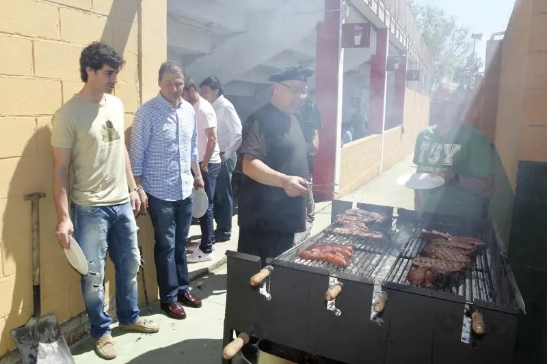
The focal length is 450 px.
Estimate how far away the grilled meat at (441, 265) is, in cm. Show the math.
Opposite edges: (412, 260), (463, 269)
True size ≈ 34.2 cm
Size in pixels = √((463 − 412)² + (269 − 260)²) = 52 px
Depth = focal length × true size ÷ size in pixels = 450 × 34.2 ÷ 52 = 296.0 cm
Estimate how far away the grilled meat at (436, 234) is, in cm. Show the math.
Opposite edges: (421, 233), (452, 236)
True size ≈ 25.2 cm
Size in pixels = √((452 − 421)² + (236 − 233)²) = 31 px
Depth = focal length × true size ÷ size in pixels = 450 × 25.2 ÷ 31 = 365.8 cm
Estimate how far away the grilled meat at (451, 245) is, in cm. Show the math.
Opposite edges: (429, 241), (476, 251)
True size ≈ 36.0 cm
Size in pixels = √((476 − 429)² + (251 − 241)²) = 48 px
Depth = focal length × true size ÷ size in pixels = 450 × 36.0 ÷ 48 = 337.5 cm
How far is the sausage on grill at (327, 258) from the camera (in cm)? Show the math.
Opposite edges: (299, 252), (348, 263)
True size ≈ 34.7 cm
Size in pixels = √((348 − 299)² + (263 − 252)²) = 50 px
Depth = focal length × true size ÷ size in pixels = 450 × 34.7 ÷ 50 = 312.3 cm
